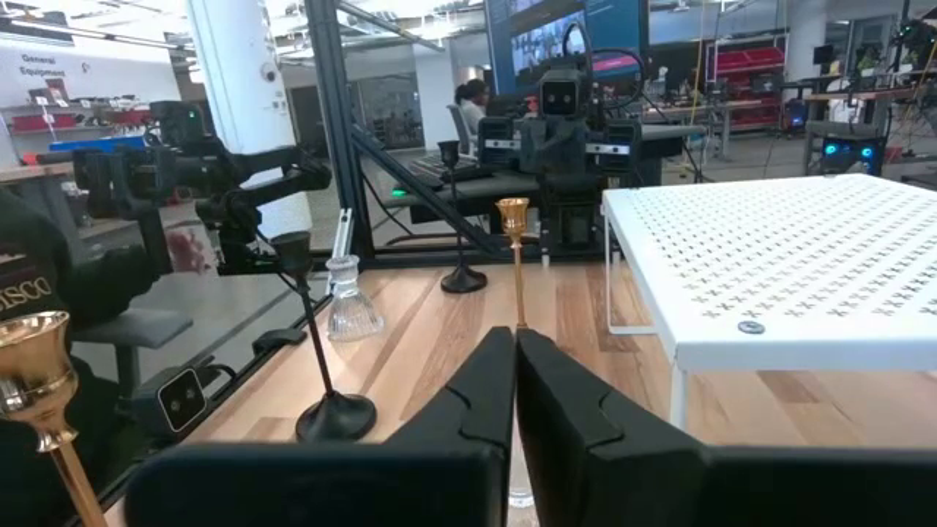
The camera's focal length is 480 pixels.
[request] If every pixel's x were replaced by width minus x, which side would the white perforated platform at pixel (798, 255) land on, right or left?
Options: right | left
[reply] left
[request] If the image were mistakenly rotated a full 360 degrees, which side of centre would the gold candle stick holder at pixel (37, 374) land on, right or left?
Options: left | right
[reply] left
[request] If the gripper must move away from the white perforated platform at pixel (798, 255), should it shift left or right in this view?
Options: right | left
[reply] left
